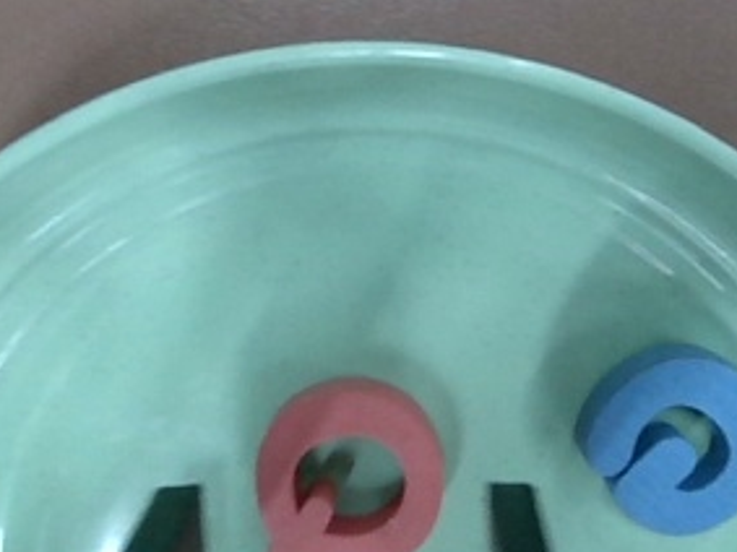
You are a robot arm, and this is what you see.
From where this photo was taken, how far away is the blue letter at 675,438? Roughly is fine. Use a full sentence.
The z-distance from the camera to the blue letter at 675,438 is 173 millimeters.

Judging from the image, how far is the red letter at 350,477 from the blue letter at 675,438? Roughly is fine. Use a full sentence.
Between the red letter at 350,477 and the blue letter at 675,438, the distance is 57 millimeters.

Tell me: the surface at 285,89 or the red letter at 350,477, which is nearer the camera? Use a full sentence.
The nearer to the camera, of the surface at 285,89 and the red letter at 350,477, is the surface at 285,89.

